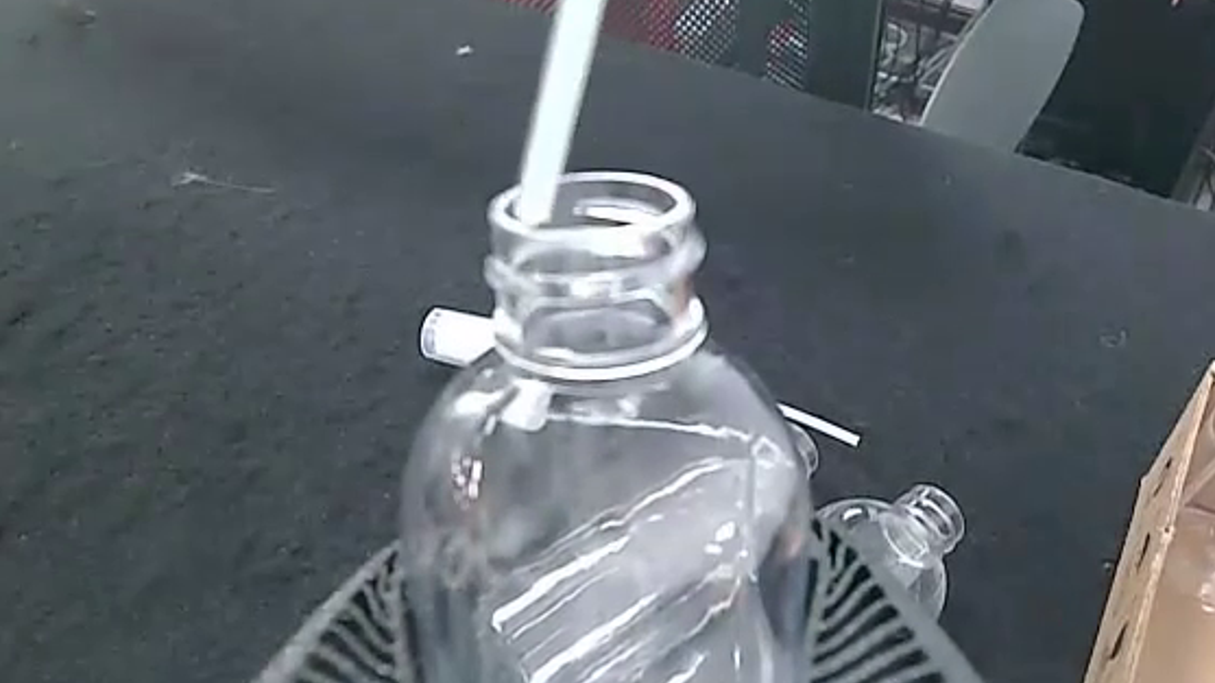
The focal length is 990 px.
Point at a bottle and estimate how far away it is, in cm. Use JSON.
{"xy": [607, 489], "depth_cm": 12.7}
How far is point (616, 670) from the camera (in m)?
0.126
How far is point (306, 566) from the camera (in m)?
0.330
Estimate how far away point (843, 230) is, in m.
0.473
